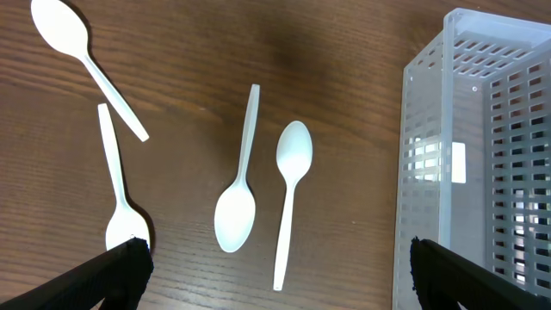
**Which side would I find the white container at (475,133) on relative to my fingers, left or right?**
I'm going with right.

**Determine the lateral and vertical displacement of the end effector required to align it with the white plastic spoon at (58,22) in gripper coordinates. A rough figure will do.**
The sideways and vertical offset from the gripper's axis to the white plastic spoon at (58,22) is 22 cm to the left and 7 cm up.

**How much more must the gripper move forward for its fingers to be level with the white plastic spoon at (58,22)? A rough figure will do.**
Approx. 23 cm.

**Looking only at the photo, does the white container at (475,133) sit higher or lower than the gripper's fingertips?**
In the photo, the white container at (475,133) appears higher than the gripper's fingertips.

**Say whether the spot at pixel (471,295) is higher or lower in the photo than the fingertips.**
The spot at pixel (471,295) is lower in the photo.

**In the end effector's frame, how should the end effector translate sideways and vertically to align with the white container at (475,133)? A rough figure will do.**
The sideways and vertical offset from the gripper's axis to the white container at (475,133) is 23 cm to the right and 5 cm down.

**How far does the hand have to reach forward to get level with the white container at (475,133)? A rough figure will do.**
Looks like 23 cm.

